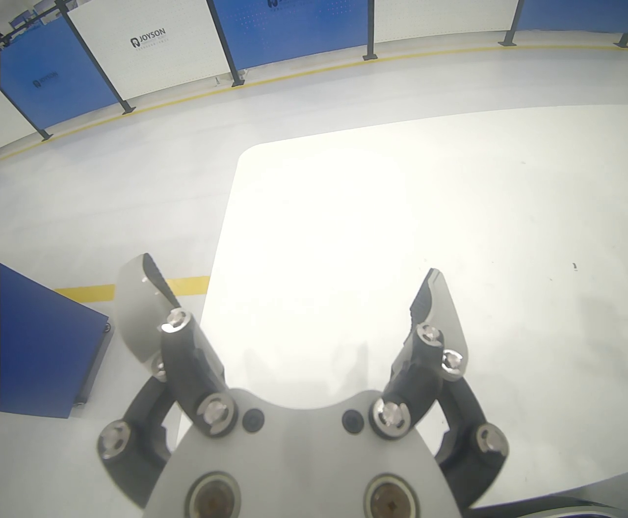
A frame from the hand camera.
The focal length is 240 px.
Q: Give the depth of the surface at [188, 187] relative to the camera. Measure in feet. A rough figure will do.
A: 6 ft
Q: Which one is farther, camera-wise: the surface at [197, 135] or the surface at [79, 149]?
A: The surface at [79, 149]
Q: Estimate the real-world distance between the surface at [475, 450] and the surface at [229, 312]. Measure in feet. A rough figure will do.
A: 1 ft
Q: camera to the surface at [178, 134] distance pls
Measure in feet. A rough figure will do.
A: 7 ft
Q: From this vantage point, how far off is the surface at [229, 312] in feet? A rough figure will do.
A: 1 ft
